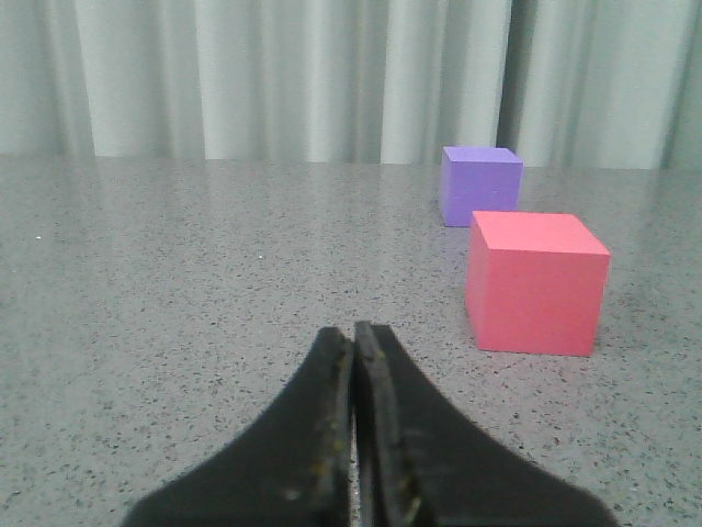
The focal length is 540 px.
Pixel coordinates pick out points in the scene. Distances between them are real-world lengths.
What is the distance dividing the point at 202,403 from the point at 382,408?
0.185m

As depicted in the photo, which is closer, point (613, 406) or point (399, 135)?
point (613, 406)

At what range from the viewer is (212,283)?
0.362 meters

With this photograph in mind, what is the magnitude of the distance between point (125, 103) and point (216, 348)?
0.499 metres

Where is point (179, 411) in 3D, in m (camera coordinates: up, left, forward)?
(-0.077, 0.077, 0.242)

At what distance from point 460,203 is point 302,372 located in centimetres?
38.6

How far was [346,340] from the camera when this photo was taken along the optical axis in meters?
0.112

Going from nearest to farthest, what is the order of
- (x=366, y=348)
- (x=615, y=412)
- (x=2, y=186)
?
(x=366, y=348), (x=615, y=412), (x=2, y=186)

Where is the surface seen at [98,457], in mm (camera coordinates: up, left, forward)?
(-87, 101, 216)

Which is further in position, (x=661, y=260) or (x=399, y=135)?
(x=399, y=135)

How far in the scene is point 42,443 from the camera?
0.731ft

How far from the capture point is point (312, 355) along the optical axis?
0.342 feet

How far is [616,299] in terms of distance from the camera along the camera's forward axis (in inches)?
13.80

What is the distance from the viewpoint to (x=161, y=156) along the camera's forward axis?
71.8 cm

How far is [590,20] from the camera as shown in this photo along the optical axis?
25.67 inches

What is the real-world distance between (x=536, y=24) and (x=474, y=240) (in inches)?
17.41

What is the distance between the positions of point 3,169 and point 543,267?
2.047ft

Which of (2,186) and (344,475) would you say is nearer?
(344,475)

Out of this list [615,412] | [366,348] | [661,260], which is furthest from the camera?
[661,260]

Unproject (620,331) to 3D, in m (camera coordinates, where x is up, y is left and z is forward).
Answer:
(-0.053, -0.155, 0.312)

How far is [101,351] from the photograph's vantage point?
0.936ft

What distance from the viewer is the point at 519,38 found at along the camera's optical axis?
0.659m

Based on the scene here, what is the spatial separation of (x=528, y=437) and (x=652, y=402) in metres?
0.070
